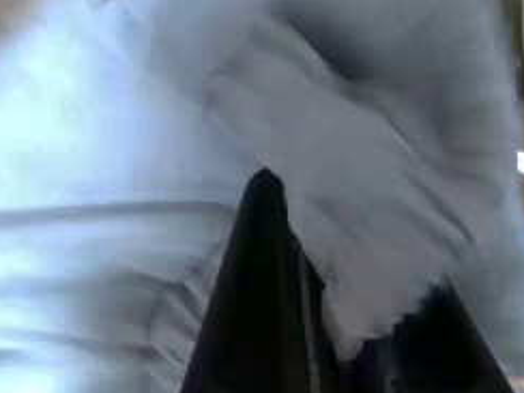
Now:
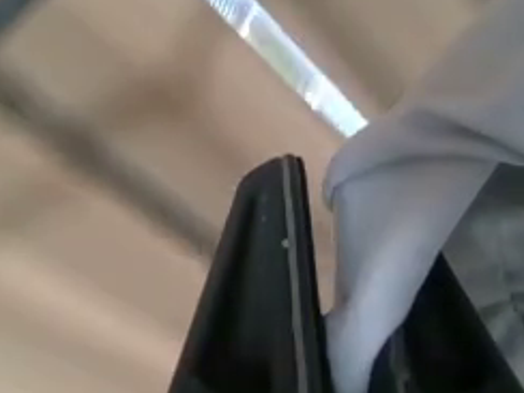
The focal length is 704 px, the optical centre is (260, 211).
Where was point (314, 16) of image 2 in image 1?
out of view
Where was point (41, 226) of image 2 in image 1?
out of view
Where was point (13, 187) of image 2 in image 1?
out of view
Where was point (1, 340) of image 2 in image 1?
out of view
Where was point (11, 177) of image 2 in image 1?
out of view
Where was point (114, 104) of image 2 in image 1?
out of view
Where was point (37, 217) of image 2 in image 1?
out of view
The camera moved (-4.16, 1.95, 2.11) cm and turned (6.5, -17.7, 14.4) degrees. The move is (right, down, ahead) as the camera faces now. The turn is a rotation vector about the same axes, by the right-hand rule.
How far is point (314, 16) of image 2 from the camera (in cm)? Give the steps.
Same point in image 1: out of view, so can't triangulate
Depth by eye ≈ 71.3 cm
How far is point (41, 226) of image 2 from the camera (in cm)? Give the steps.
Same point in image 1: out of view, so can't triangulate
Depth by eye ≈ 79.7 cm
